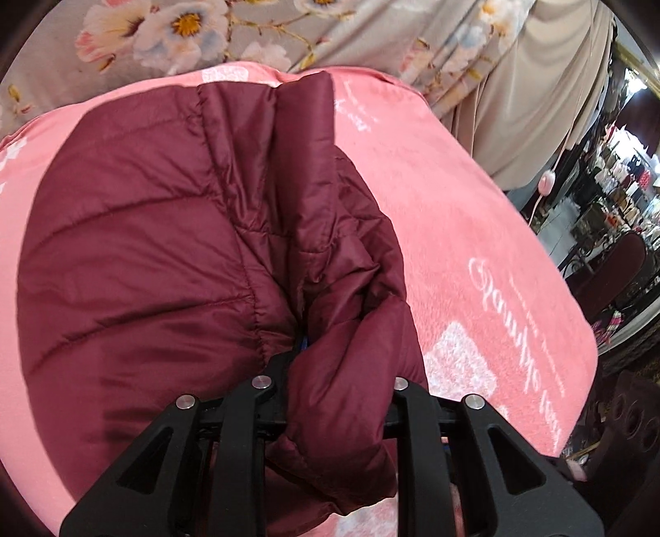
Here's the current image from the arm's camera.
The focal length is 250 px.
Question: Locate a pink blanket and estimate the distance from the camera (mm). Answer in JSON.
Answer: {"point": [473, 231], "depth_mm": 329}

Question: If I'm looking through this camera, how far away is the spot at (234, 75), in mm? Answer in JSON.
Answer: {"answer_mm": 410}

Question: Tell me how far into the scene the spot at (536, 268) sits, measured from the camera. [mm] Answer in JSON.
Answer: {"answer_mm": 344}

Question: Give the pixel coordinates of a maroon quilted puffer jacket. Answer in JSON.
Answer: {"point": [165, 248]}

